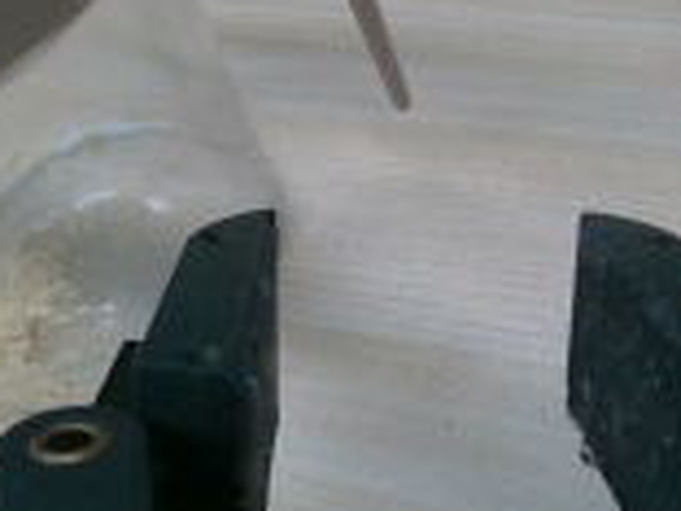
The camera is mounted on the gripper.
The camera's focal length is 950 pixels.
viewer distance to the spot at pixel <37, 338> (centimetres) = 16
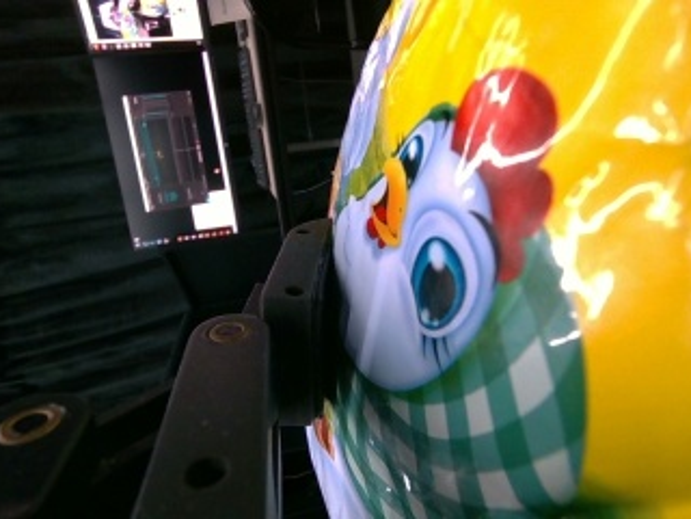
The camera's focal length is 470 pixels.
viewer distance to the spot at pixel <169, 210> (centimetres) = 167
